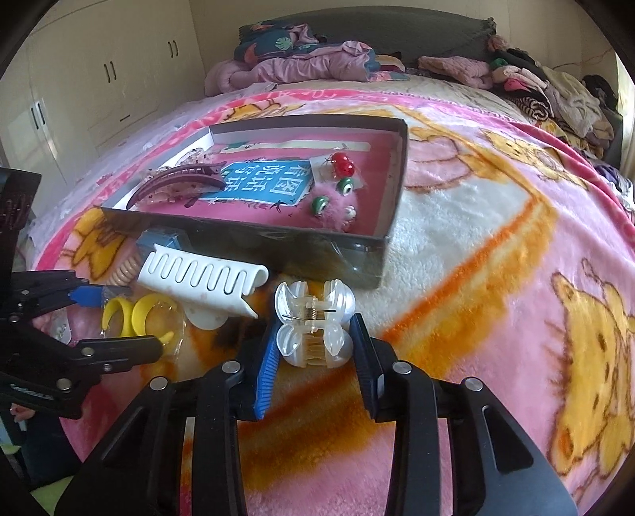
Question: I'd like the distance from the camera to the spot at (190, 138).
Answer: approximately 307 mm

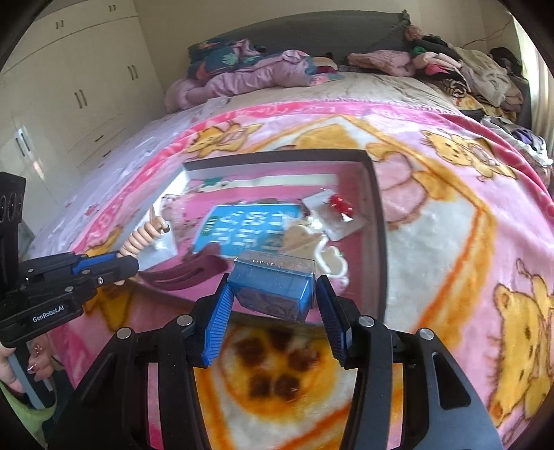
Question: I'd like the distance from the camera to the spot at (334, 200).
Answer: approximately 217 mm

